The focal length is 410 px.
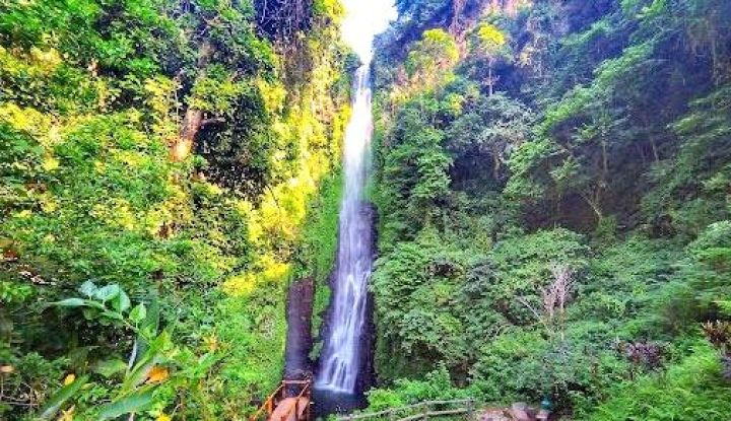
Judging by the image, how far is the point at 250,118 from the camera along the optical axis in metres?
11.2

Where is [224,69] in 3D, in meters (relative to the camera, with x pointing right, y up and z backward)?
(-3.40, 3.42, -9.95)

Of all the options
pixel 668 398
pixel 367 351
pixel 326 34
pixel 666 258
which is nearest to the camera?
pixel 668 398

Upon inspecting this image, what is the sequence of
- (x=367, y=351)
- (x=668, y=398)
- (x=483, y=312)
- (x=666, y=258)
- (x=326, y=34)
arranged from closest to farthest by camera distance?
(x=668, y=398)
(x=666, y=258)
(x=483, y=312)
(x=367, y=351)
(x=326, y=34)

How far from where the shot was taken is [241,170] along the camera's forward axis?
38.9ft

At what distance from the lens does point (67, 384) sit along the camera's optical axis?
124 centimetres

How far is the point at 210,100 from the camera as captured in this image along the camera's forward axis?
31.5ft

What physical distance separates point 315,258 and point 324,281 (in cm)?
103

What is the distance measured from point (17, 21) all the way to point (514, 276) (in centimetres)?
952

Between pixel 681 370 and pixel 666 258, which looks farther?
pixel 666 258

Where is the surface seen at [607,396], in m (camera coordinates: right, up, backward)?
(3.35, -2.57, -5.69)

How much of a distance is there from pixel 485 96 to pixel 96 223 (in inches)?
620

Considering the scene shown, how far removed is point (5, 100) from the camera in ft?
14.3

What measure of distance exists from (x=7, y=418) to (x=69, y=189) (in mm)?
2551

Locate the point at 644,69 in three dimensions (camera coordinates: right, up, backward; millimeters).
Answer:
(6708, 3397, -9898)

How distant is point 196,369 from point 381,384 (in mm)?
12070

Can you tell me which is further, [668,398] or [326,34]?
[326,34]

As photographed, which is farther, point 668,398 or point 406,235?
point 406,235

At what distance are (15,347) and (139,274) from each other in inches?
59.2

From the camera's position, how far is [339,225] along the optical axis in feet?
61.6

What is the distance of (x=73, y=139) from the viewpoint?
421cm

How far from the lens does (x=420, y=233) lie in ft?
46.2

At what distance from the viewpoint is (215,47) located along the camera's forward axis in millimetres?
9750
